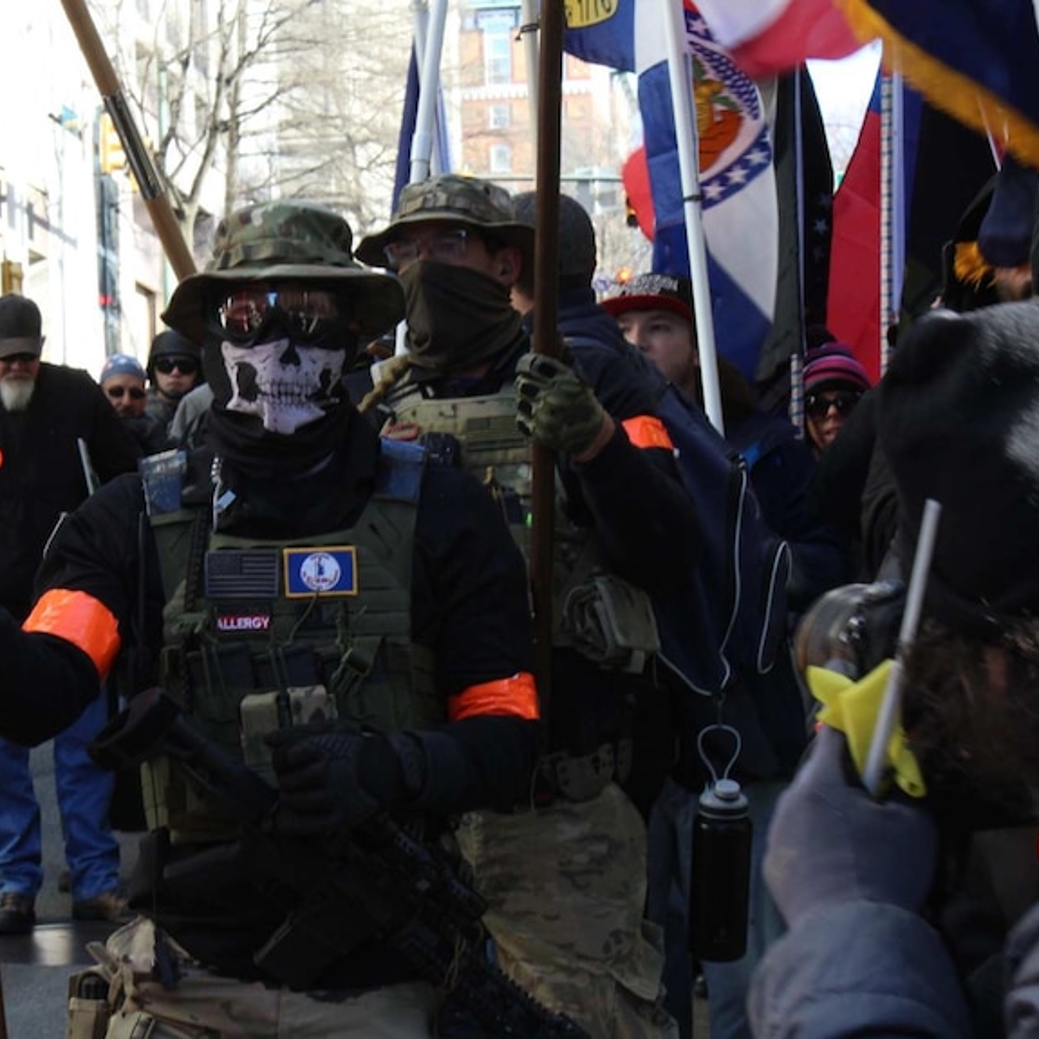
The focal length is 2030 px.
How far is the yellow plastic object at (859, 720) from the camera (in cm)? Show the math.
Opposite edges: (883, 662), (920, 798)
Actual size ~ 11.4 cm
Apparent size = sqrt((920 - 883)**2 + (798 - 662)**2) = 141 px
Distance = focal length * actual size / apparent size = 2030 * 11.4 / 141 = 164.1 cm
